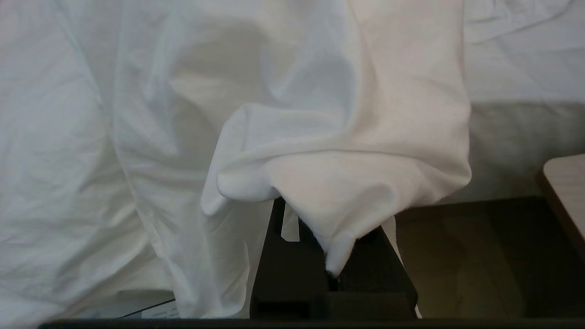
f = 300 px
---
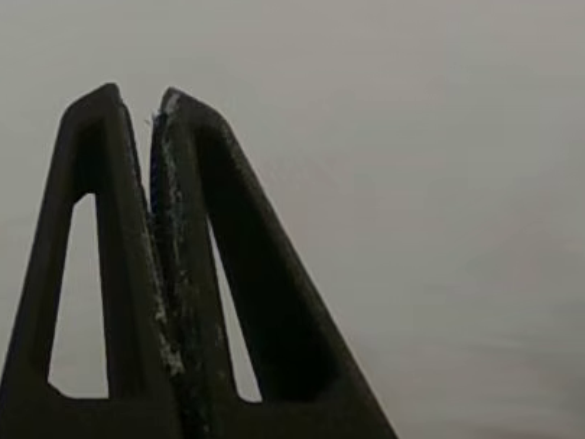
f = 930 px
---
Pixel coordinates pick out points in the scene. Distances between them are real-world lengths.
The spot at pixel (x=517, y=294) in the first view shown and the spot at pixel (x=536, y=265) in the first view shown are 0.086 meters apart.
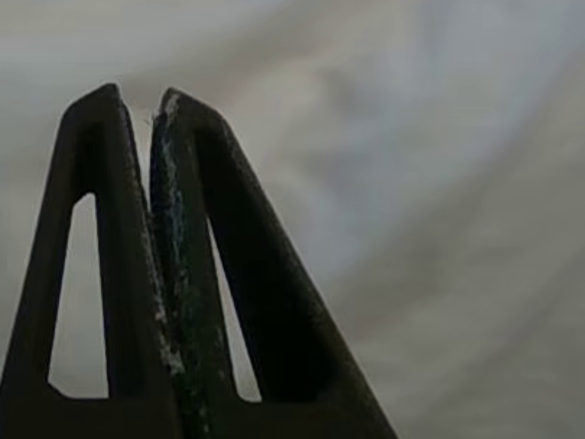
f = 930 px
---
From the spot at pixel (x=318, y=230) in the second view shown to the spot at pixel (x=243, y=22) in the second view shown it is 0.082 meters.
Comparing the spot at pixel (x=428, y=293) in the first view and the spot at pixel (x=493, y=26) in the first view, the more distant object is the spot at pixel (x=428, y=293) in the first view.
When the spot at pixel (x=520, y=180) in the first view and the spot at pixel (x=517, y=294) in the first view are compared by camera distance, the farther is the spot at pixel (x=517, y=294) in the first view.
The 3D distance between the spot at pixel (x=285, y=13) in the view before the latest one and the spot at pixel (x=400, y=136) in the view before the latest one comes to 0.062 meters.
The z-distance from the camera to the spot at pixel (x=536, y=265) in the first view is 0.705 meters.
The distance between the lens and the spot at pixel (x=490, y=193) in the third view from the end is 0.441 meters.
